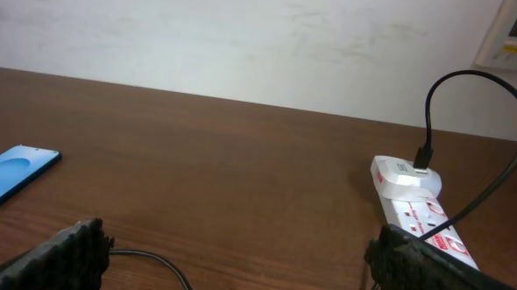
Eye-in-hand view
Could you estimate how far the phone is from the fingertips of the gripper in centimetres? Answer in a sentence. That's about 39.4 centimeters.
